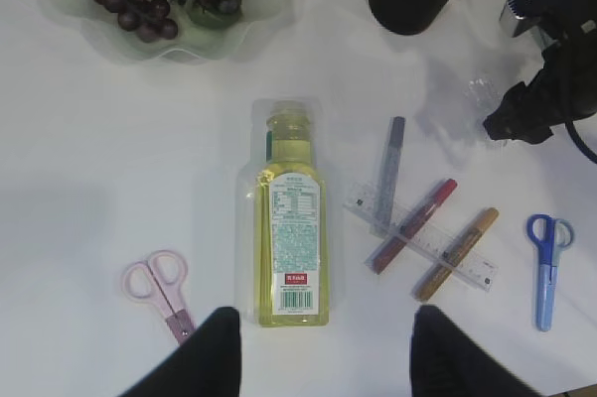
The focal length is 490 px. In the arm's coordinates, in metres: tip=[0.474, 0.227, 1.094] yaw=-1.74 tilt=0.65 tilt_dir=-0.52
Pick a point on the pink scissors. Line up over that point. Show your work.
Pink scissors: pixel (164, 292)
Where the gripper would land: (228, 330)
Offset right in the picture: about -0.056 m
Offset up in the picture: about 0.032 m
Picture right, in the arm's axes = (cos(yaw), sin(yaw)) = (cos(-1.74), sin(-1.74)) = (-0.168, -0.986)
Picture up, in the arm's axes = (-sin(yaw), cos(yaw)) = (0.986, -0.168)
Move = offset right * picture right + offset up * picture up = -0.056 * (-0.168, -0.986) + 0.032 * (0.986, -0.168) = (0.041, 0.050) m
Target = tip + move = (0.474, 0.227) + (0.041, 0.050) = (0.515, 0.277) m
Length of the move = sqrt(0.041^2 + 0.050^2) = 0.065 m
Lined up before moving (within 0.02 m)? 0.065 >= 0.02, so no
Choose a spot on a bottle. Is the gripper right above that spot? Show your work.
Bottle: pixel (290, 216)
Where the gripper would land: (228, 330)
Offset right in the picture: about 0.041 m
Offset up in the picture: about 0.091 m
Picture right, in the arm's axes = (cos(yaw), sin(yaw)) = (cos(-1.74), sin(-1.74)) = (-0.168, -0.986)
Picture up, in the arm's axes = (-sin(yaw), cos(yaw)) = (0.986, -0.168)
Move = offset right * picture right + offset up * picture up = 0.041 * (-0.168, -0.986) + 0.091 * (0.986, -0.168) = (0.083, -0.056) m
Target = tip + move = (0.474, 0.227) + (0.083, -0.056) = (0.557, 0.171) m
Length of the move = sqrt(0.083^2 + (-0.056)^2) = 0.100 m
Lined up (within 0.02 m)? 0.100 >= 0.02, so no
